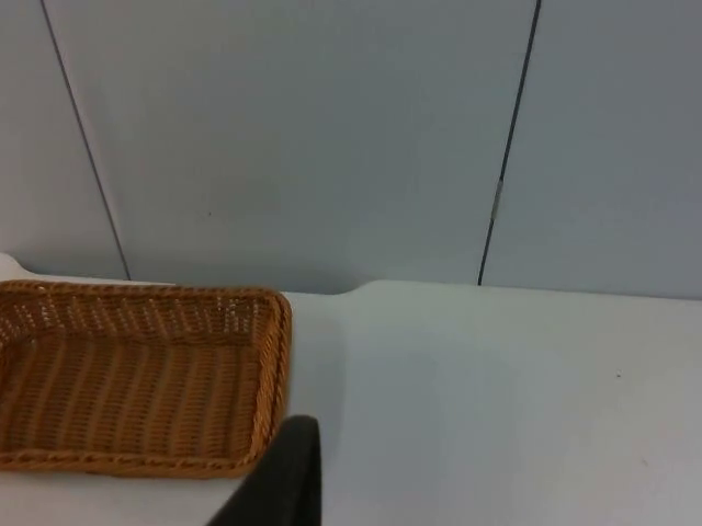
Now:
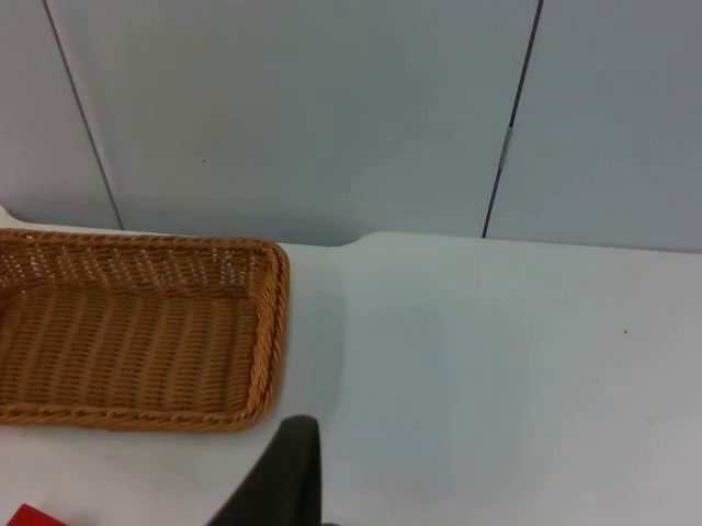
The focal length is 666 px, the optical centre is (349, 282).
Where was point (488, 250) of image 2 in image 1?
[484, 298]
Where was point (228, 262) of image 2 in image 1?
[232, 310]
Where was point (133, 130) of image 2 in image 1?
[142, 186]
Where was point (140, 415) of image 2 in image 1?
[147, 461]
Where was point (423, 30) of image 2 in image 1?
[417, 92]
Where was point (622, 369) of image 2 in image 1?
[616, 413]
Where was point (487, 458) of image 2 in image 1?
[486, 502]
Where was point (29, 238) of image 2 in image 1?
[40, 289]
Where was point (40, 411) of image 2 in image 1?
[49, 457]
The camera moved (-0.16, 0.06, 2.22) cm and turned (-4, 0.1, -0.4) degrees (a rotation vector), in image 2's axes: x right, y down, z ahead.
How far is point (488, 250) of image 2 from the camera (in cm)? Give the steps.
Match in image 1: (484, 298)
Lens distortion: small
Without the rotation = (484, 298) rotated by (4, -0.1, 0.4) degrees = (483, 252)
Shift in x = 483 − 488 = -5 px, too small to triangulate
Estimated depth ≈ 70.7 cm
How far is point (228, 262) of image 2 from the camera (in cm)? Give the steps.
Match in image 1: (232, 310)
Lens distortion: small
Without the rotation = (232, 310) rotated by (4, -0.1, 0.4) degrees = (231, 263)
Shift in x = 231 − 228 = 3 px, too small to triangulate
Estimated depth ≈ 62.2 cm
